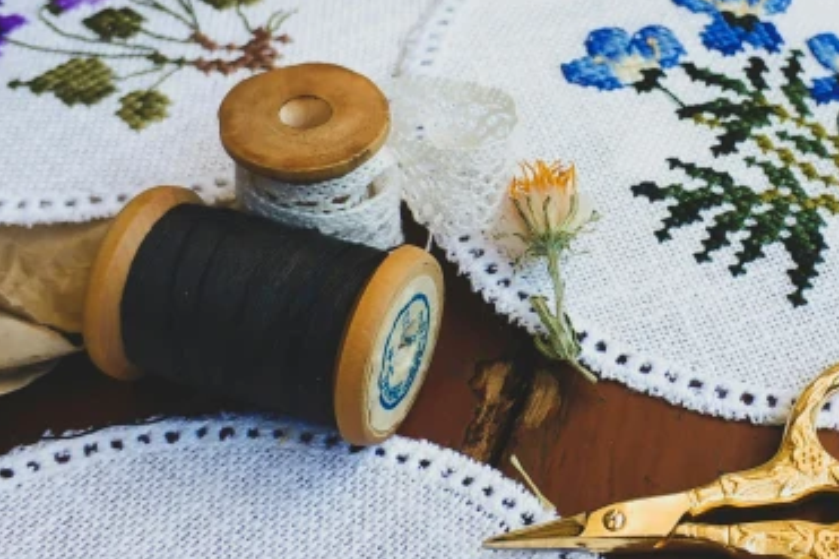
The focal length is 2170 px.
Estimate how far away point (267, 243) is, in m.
0.345
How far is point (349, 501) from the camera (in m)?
0.343
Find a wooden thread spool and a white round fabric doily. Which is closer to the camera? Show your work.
Wooden thread spool: pixel (356, 331), depth ~ 33.3 cm
White round fabric doily: pixel (806, 148), depth ~ 39.6 cm
Comparison: 33.3 < 39.6
Closer: wooden thread spool
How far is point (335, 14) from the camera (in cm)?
42.5
